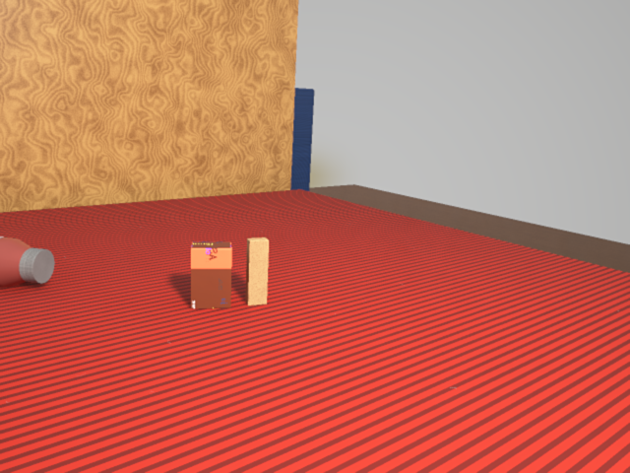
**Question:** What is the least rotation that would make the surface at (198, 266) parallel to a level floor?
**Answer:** Approximately 90°.

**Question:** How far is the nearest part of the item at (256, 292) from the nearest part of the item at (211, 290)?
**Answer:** Approximately 0.013 meters.

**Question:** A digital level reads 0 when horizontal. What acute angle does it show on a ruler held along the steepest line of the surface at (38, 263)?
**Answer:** Approximately 88°.

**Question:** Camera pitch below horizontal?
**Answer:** Approximately 14°.

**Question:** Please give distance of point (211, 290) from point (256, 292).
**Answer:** Approximately 0.040 meters.

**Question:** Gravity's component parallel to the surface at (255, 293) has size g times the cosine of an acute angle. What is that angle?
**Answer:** Approximately 0°.

